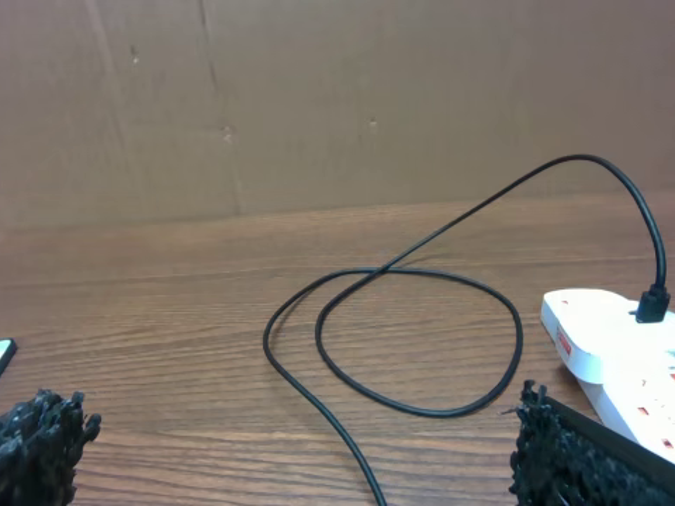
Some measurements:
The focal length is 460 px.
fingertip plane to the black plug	16.8 centimeters
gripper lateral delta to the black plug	Right: 21.3 centimeters
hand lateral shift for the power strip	Right: 20.8 centimeters
